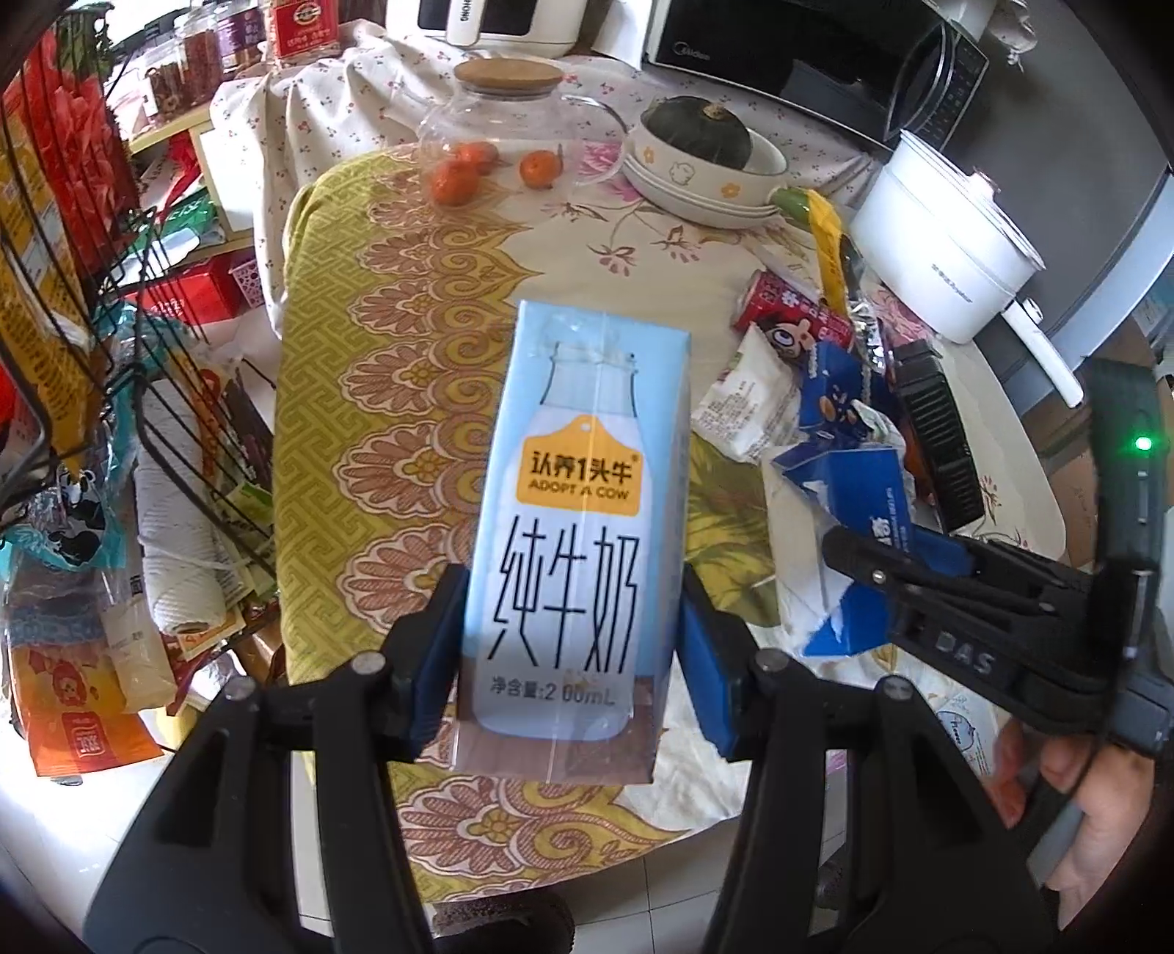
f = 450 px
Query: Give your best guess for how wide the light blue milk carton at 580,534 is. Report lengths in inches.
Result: Approx. 1.8 in
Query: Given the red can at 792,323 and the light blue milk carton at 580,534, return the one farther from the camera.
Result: The red can
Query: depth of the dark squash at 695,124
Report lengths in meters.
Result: Approx. 0.295 m
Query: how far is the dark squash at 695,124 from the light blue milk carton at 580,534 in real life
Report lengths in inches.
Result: Approx. 14.9 in
